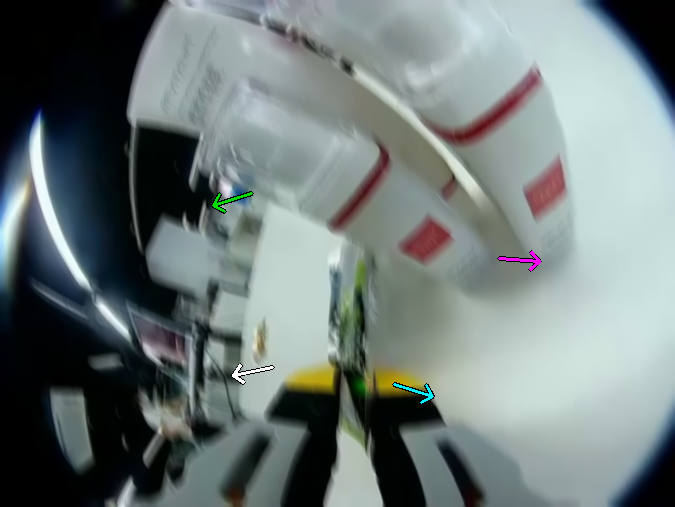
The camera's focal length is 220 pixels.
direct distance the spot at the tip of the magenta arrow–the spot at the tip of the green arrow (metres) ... 5.660
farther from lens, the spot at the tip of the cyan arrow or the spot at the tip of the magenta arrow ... spot at the tip of the cyan arrow
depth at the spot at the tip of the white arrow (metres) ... 1.327
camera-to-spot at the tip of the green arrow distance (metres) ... 4.403
